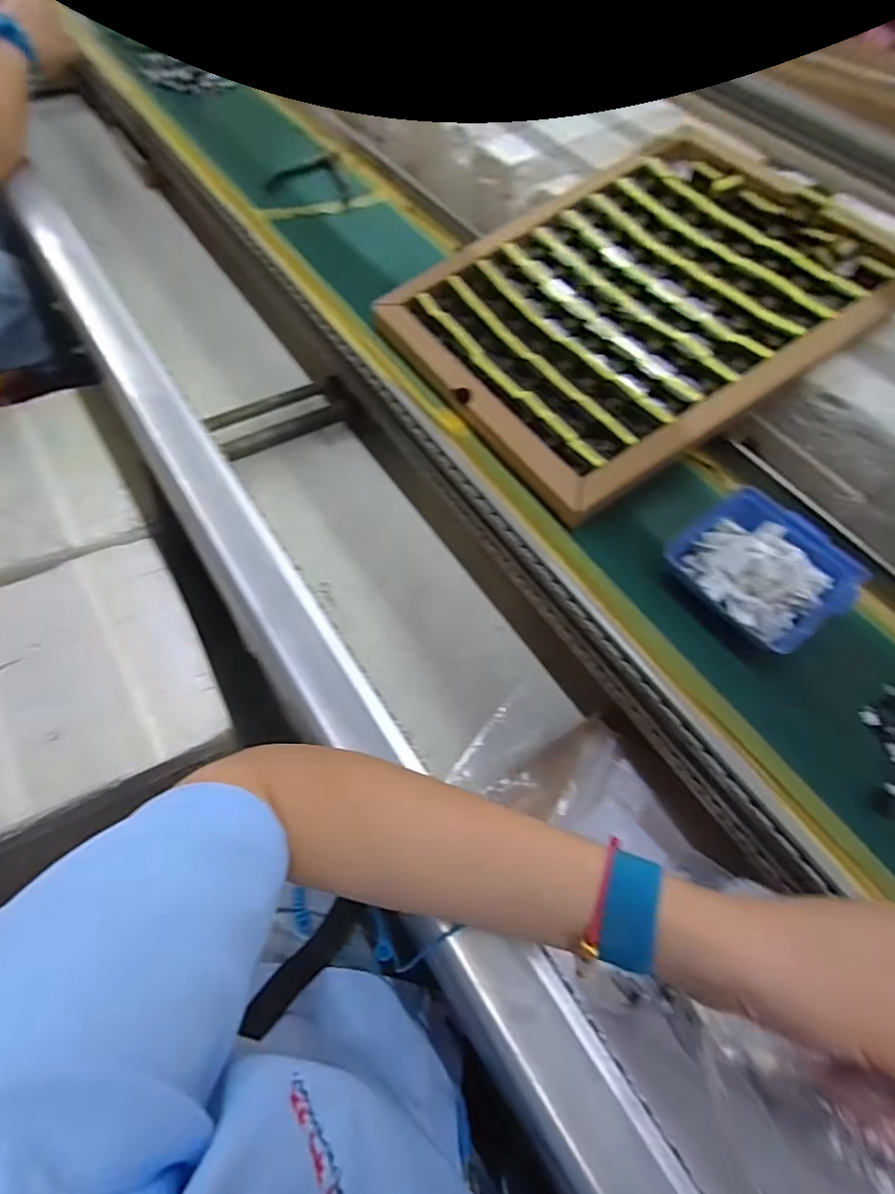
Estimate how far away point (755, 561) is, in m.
0.376
